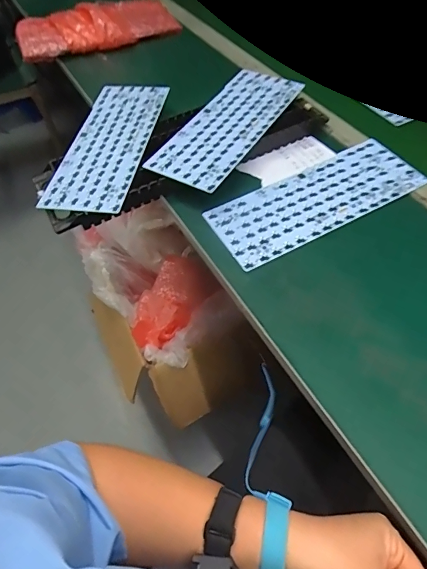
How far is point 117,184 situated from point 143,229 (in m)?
0.387

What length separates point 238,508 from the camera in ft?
1.135

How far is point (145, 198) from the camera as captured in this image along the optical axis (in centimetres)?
57.3

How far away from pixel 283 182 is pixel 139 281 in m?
0.557

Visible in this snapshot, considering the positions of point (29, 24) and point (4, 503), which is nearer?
point (4, 503)

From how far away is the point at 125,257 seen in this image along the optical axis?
1.019 m

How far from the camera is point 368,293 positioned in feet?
1.582

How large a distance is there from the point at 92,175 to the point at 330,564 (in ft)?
1.760

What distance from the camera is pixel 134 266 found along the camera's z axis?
1.035m

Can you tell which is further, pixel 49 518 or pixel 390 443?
pixel 390 443

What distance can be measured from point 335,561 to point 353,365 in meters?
0.185

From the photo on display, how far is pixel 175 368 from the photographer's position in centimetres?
84.5

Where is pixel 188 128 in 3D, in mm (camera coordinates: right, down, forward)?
(-40, -250, 632)

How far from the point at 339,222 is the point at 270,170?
0.471ft

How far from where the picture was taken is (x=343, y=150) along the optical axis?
626mm

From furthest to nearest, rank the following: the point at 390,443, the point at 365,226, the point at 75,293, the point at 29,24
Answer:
the point at 75,293 → the point at 29,24 → the point at 365,226 → the point at 390,443

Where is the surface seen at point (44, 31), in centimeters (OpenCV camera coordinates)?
(-37.2, -55.4, 86.1)

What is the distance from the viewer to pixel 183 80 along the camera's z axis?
32.79 inches

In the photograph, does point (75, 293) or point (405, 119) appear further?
point (75, 293)

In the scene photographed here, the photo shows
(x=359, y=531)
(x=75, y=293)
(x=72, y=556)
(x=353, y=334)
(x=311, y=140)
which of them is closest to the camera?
(x=72, y=556)

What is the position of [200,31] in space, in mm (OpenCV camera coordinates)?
(-31, -593, 921)

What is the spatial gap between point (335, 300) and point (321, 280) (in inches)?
1.26

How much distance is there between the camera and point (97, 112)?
67.2cm
